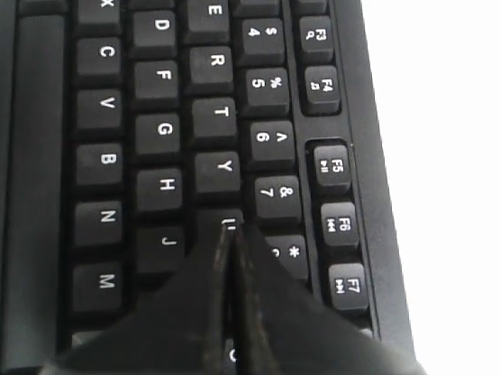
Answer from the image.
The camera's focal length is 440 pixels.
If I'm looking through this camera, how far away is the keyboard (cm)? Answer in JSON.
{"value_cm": 15.1}
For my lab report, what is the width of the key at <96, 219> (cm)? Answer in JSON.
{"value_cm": 1.4}
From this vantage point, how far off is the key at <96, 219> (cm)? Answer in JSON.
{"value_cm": 14.0}
